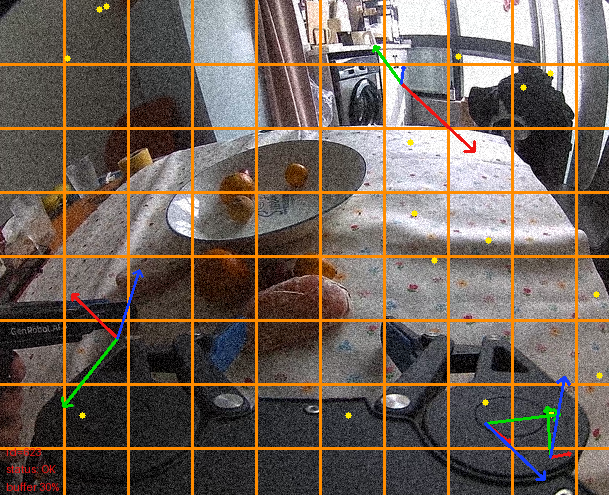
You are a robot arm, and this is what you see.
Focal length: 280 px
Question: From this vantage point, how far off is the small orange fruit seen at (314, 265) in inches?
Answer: Measured from the camera, the small orange fruit seen at (314, 265) is 7.6 inches away.

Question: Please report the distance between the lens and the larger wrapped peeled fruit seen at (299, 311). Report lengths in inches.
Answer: The larger wrapped peeled fruit seen at (299, 311) lies at roughly 6.6 inches from the camera.

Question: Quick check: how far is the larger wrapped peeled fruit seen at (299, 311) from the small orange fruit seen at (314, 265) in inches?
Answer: Straight-line distance, the larger wrapped peeled fruit seen at (299, 311) to the small orange fruit seen at (314, 265): 1.5 inches.

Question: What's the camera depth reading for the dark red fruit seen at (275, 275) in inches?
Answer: The dark red fruit seen at (275, 275) appears at a camera distance of 7.6 inches.

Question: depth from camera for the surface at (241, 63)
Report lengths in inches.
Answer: The surface at (241, 63) sits 38.0 inches from the camera.

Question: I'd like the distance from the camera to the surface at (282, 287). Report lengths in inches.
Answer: The distance between the lens and the surface at (282, 287) is 6.9 inches.

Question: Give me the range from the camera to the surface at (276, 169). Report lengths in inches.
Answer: The estimated depth of the surface at (276, 169) from the camera is 13.3 inches.

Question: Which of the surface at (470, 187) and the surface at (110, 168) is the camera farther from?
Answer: Seen from the camera, of the surface at (470, 187) and the surface at (110, 168) the further one is the surface at (110, 168).

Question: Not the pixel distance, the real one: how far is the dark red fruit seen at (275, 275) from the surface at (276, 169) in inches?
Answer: The segment joining the dark red fruit seen at (275, 275) and the surface at (276, 169) has a length of 7.4 inches.

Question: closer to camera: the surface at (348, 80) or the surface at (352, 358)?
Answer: The nearer to the camera, of the surface at (348, 80) and the surface at (352, 358), is the surface at (352, 358).

